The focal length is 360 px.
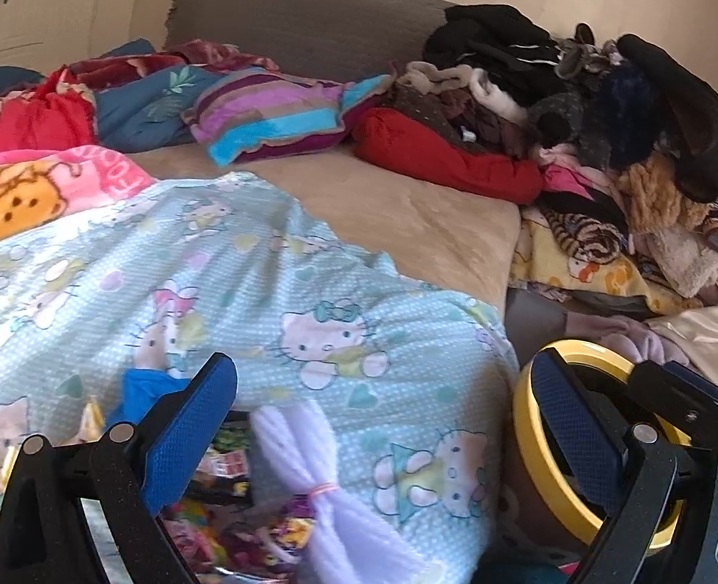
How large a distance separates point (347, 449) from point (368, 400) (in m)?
0.059

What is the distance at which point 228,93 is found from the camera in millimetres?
672

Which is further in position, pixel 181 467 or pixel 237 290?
pixel 237 290

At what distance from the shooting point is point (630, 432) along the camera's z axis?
6.3cm

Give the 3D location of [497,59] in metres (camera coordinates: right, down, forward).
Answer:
(0.400, -0.674, 0.847)

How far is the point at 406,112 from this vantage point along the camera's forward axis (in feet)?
2.718

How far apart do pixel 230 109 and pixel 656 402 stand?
2.576 ft

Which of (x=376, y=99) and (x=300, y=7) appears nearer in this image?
(x=376, y=99)

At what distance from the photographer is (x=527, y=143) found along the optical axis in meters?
0.898

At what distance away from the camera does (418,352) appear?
0.364 m

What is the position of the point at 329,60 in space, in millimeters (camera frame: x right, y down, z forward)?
(-142, -1012, 1362)

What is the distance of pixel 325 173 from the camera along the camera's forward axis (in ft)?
2.470

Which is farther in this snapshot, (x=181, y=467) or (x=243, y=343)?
(x=243, y=343)

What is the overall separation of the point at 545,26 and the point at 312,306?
5.541ft

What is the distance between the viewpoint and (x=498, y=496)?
286 millimetres

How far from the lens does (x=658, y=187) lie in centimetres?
65.2

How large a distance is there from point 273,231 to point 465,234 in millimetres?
358
